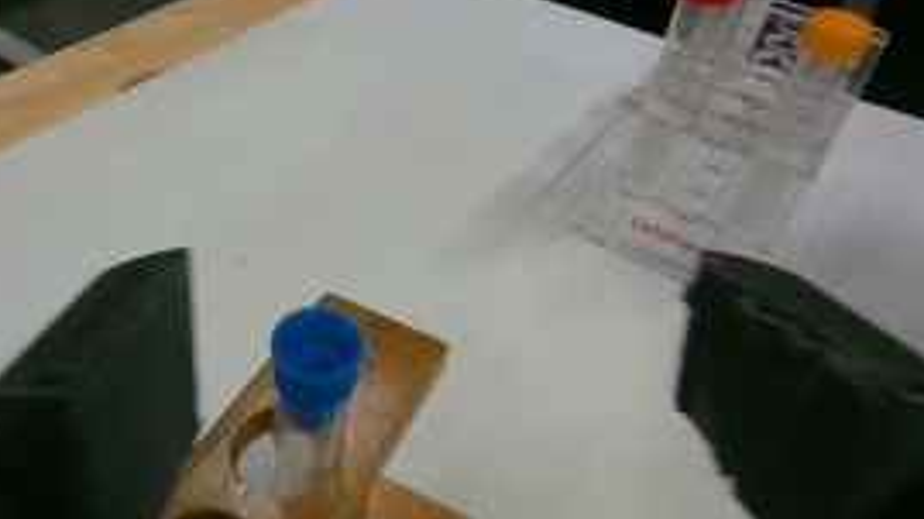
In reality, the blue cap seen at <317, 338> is 1.4 centimeters wide.
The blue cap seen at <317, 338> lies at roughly 13.2 centimeters from the camera.
